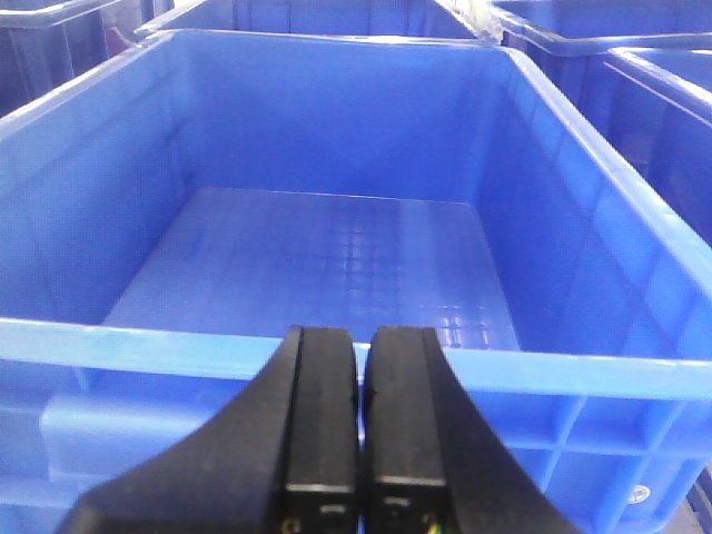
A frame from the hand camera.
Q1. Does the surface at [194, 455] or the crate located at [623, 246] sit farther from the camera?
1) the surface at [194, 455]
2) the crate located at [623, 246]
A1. 2

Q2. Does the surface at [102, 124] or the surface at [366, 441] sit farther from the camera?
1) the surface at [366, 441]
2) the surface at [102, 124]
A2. 2

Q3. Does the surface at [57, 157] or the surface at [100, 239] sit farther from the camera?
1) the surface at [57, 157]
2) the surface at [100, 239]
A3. 2

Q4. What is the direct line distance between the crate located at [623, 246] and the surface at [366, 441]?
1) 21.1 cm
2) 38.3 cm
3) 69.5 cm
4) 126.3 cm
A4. 1

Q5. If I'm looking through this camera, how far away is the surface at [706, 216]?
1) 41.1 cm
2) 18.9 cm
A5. 1

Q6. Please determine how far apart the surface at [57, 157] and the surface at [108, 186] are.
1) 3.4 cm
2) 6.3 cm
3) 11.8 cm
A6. 2

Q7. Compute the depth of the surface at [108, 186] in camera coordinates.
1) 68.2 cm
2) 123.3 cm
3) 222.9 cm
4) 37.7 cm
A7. 4

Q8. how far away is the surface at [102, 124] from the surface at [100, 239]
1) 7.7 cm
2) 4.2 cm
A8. 1

